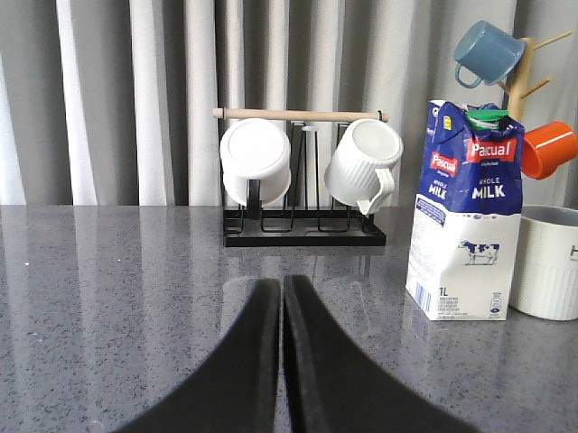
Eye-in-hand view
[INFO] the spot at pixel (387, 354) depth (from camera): 36 cm.
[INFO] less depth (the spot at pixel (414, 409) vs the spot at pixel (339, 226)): The spot at pixel (414, 409).
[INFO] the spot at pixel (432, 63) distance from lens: 79 cm.
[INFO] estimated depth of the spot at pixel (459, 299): 41 cm.
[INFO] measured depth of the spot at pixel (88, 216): 68 cm.
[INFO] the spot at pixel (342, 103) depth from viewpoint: 78 cm.
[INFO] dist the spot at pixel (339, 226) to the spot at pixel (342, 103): 25 cm.
